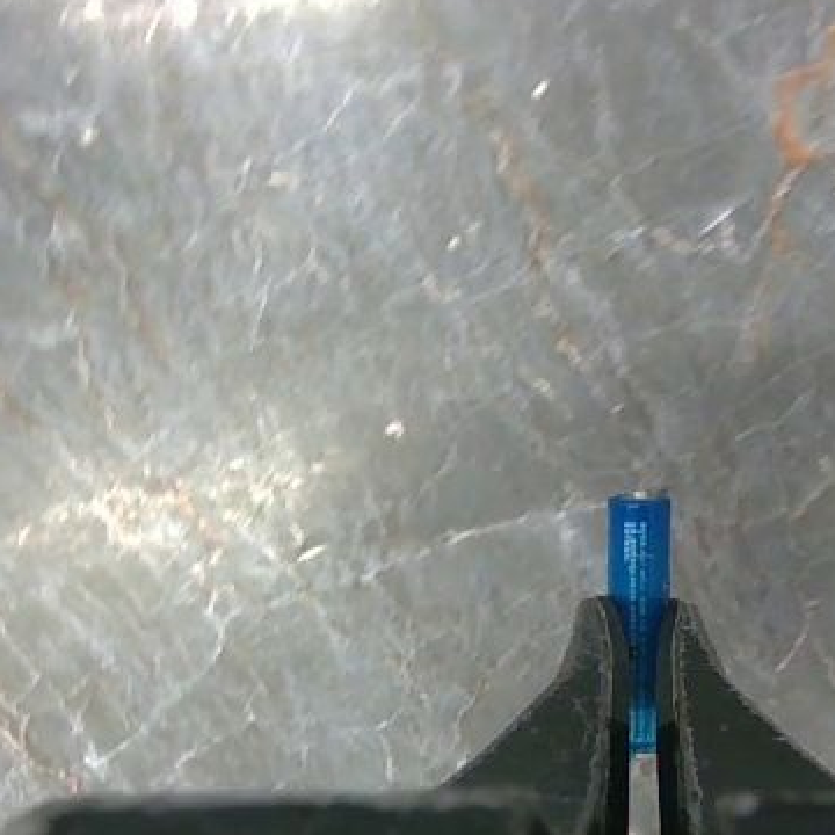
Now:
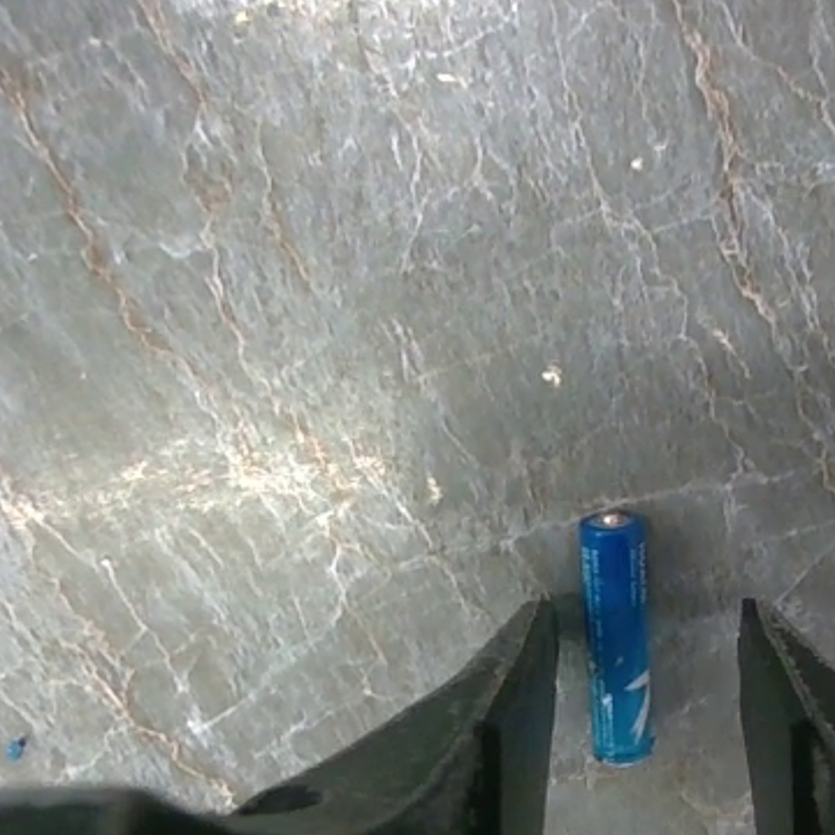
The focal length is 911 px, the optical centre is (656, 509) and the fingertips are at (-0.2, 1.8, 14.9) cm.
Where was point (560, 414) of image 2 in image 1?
[405, 461]
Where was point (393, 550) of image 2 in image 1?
[264, 590]
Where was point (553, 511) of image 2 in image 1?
[406, 546]
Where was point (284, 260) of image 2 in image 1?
[143, 343]
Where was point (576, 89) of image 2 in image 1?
[394, 182]
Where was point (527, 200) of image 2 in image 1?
[359, 279]
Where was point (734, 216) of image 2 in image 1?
[544, 282]
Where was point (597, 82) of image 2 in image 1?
[412, 175]
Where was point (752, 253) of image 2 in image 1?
[564, 313]
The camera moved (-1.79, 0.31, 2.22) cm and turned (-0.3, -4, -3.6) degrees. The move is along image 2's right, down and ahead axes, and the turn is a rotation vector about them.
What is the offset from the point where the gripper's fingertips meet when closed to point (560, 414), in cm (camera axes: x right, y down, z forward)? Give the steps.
Same point in image 1: (405, 461)
Lens distortion: small
With the camera's turn undone = (405, 461) rotated by (0.3, 4, 3.6) degrees = (476, 444)
Parallax in x = 476 - 560 = -84 px
Pixels from centre = 476 - 656 = -180 px
Depth = (focal length * move right - pixels from centre * move ahead) / parallax = (911 * (-1.79) - (-180) * 2.22) / (-84) = (-1630.69 - (-399.6)) / (-84) = -1231.09 / (-84) = 14.7 cm
Right of the camera = (x - centre x) * depth / focal length = (560 - 656) * 14.7 / 911 = -1.5 cm
Down from the camera = (y - centre y) * depth / focal length = (414 - 509) * 14.7 / 911 = -1.5 cm
Offset = (right, down, depth) - fingertips = (-1.5, -1.5, 14.7) - (-0.2, 1.8, 14.9) = (-1.3, -3.3, -0.2) cm
Is that point where the fingertips would close? no
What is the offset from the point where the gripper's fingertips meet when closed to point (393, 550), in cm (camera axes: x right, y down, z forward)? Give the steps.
Same point in image 1: (264, 590)
Lens distortion: small
With the camera's turn undone = (264, 590) rotated by (0.3, 4, 3.6) degrees = (333, 561)
Parallax in x = 333 - 393 = -60 px
Pixels from centre = 333 - 656 = -323 px
Depth = (focal length * move right - pixels from centre * move ahead) / parallax = (911 * (-1.79) - (-323) * 2.22) / (-60) = (-1630.69 - (-717.06)) / (-60) = -913.63 / (-60) = 15.2 cm
Right of the camera = (x - centre x) * depth / focal length = (393 - 656) * 15.2 / 911 = -4.4 cm
Down from the camera = (y - centre y) * depth / focal length = (550 - 509) * 15.2 / 911 = 0.7 cm
Offset = (right, down, depth) - fingertips = (-4.4, 0.7, 15.2) - (-0.2, 1.8, 14.9) = (-4.2, -1.1, 0.3) cm
Is that point where the fingertips would close? maybe
